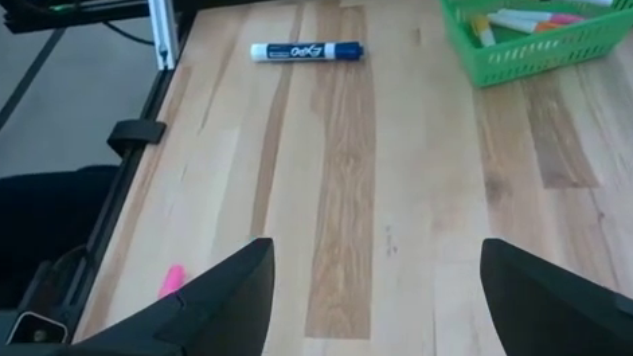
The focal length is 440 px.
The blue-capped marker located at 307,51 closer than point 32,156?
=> yes
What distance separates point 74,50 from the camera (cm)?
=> 197.4 centimetres
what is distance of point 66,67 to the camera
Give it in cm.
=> 191.0 centimetres
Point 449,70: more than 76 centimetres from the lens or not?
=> no
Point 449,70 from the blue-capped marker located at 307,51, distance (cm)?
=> 14.4 centimetres
